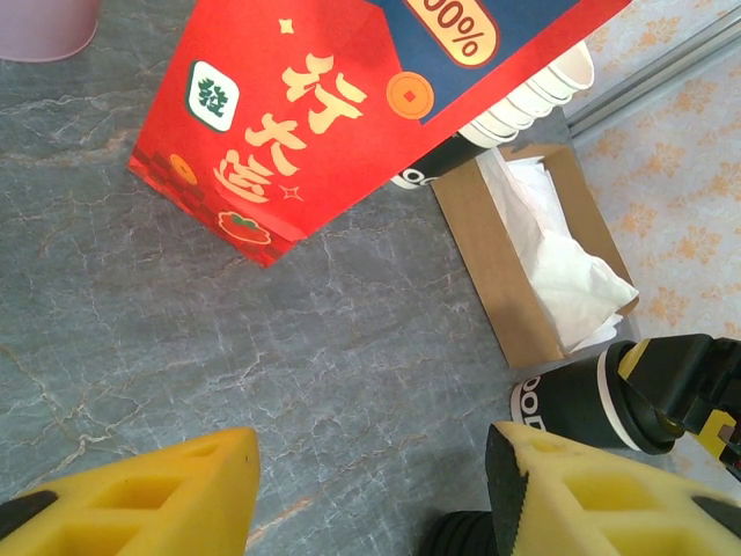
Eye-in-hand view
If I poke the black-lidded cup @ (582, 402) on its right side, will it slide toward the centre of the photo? yes
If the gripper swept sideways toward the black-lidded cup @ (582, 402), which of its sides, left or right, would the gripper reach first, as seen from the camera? left
